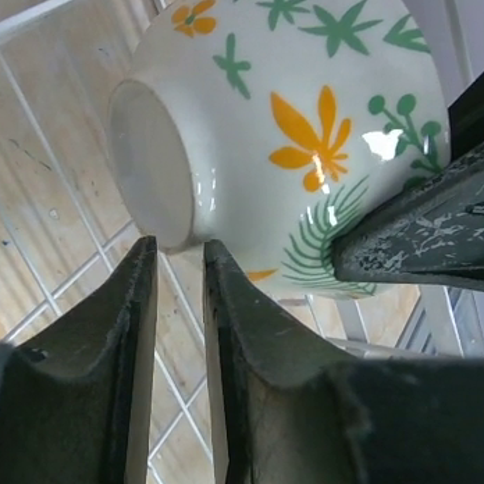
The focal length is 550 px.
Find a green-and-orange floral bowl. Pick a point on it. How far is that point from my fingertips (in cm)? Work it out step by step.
Where the fingertips would meet: pixel (181, 254), depth ≈ 14.9 cm
Green-and-orange floral bowl: pixel (277, 107), depth ≈ 13.0 cm
Forward = object depth − fingertip depth = 13.0 − 14.9 = -1.9 cm
Right of the fingertips ≈ 2.3 cm
Down from the fingertips ≈ -3.7 cm
Distance = √(forward² + right² + down²) = √((-1.9)² + 2.3² + (-3.7)²) = 4.8 cm
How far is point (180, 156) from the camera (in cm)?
14.0
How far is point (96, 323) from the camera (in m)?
0.089
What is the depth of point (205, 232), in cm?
14.5
